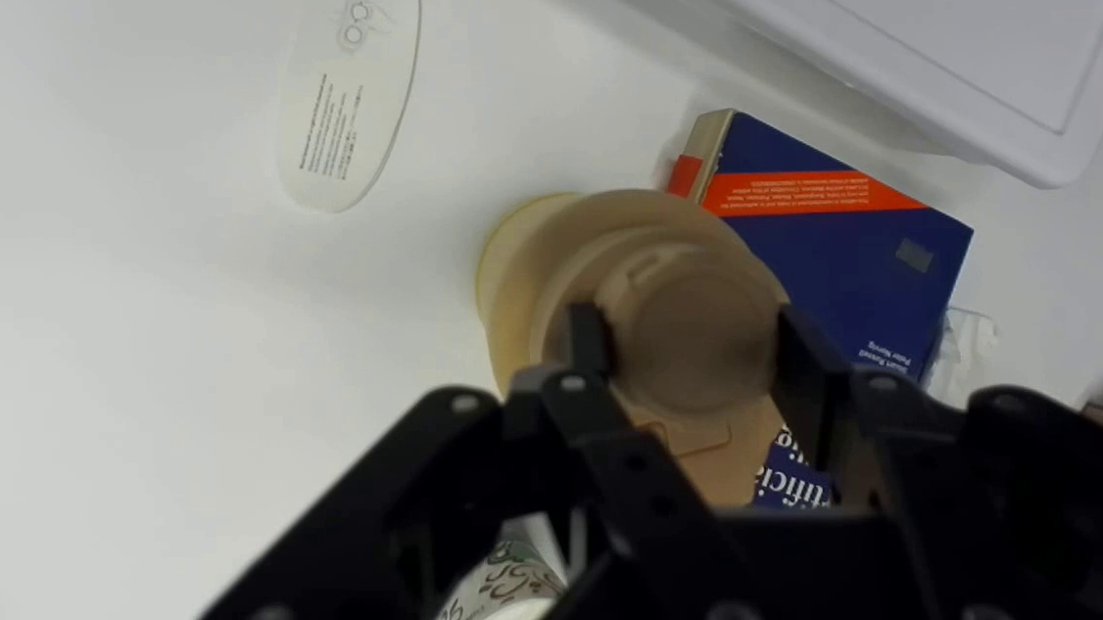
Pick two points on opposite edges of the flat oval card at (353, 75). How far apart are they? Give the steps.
Physical span ≈ 6.7 cm
Endpoints: (287, 57), (410, 91)
Span in pixels = √((410 - 287)² + (91 - 57)²) = 128 px
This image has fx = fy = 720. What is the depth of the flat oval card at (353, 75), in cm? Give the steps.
Depth = focal length · physical span / span in pixels = 720 · 6.7 / 128 = 37.7 cm
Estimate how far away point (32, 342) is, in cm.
37.5
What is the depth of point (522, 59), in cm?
41.4
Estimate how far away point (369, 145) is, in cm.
39.8
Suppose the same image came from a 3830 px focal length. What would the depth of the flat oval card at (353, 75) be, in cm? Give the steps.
Depth = focal length · physical span / span in pixels = 3830 · 6.7 / 128 = 200.5 cm
